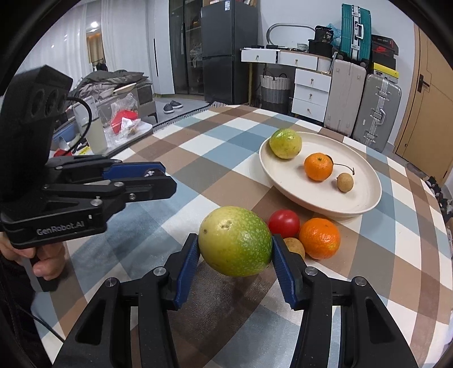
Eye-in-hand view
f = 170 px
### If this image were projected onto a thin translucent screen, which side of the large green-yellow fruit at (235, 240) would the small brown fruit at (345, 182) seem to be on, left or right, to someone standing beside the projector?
right

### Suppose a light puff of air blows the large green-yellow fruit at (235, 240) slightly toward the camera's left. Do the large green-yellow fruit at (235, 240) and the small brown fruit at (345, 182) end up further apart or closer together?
further apart

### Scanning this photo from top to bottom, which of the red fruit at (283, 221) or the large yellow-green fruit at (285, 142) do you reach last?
the red fruit

